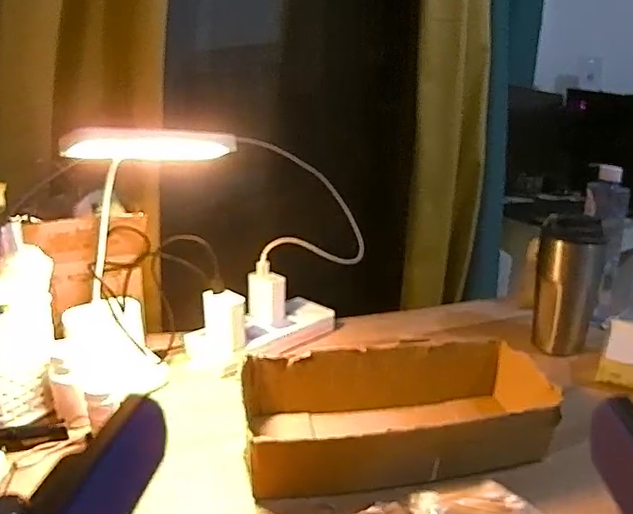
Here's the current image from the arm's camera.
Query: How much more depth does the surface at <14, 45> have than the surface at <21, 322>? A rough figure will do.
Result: About 9 centimetres
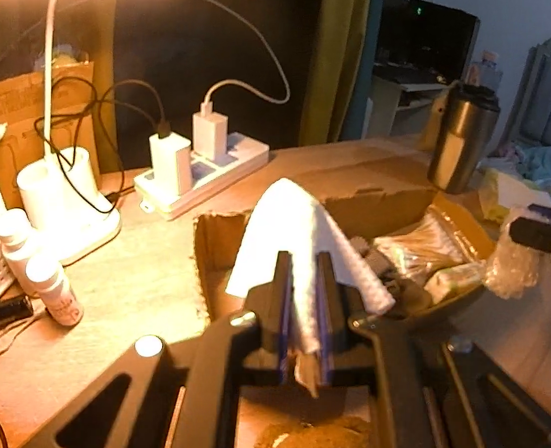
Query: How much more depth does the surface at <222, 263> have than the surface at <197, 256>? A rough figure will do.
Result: About 6 centimetres
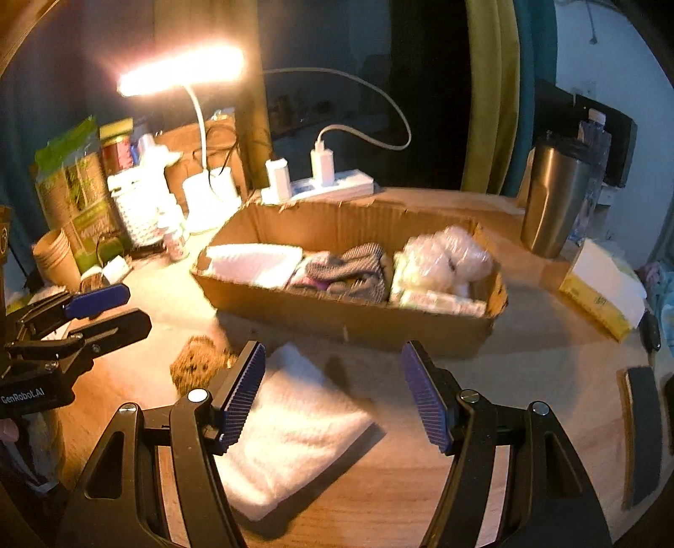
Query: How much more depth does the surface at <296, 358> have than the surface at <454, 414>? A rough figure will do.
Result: About 15 centimetres
